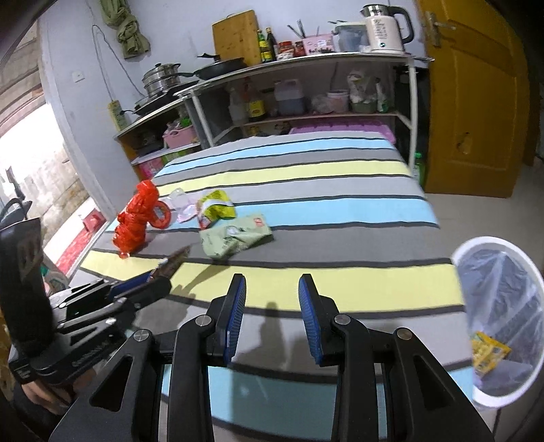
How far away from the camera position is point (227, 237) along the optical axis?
0.755ft

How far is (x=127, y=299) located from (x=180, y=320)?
0.07 m

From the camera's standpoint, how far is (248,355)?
0.465ft

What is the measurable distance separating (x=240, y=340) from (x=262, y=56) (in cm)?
132.2

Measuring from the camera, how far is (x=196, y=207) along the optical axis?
31.6 centimetres

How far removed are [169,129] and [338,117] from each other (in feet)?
3.19

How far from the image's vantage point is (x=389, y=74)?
79.5cm

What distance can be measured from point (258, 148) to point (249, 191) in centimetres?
17.0

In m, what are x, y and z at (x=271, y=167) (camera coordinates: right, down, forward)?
(0.002, -0.107, 0.358)

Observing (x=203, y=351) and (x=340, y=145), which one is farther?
(x=340, y=145)

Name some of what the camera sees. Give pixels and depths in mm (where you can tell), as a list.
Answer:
- yellow door (472, 99)
- red net bag (135, 217)
- white bin (498, 320)
- table (323, 282): 176 mm
- metal shelf (306, 88): 1034 mm
- yellow wrapper (490, 350)

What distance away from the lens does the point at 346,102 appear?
93.5 cm

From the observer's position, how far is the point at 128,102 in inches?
42.20

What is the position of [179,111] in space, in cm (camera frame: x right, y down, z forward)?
(-50.5, -65.1, 95.2)

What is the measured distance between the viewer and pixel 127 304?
11.8 cm

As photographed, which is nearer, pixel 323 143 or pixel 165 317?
pixel 165 317

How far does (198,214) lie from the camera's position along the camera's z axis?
0.28 metres
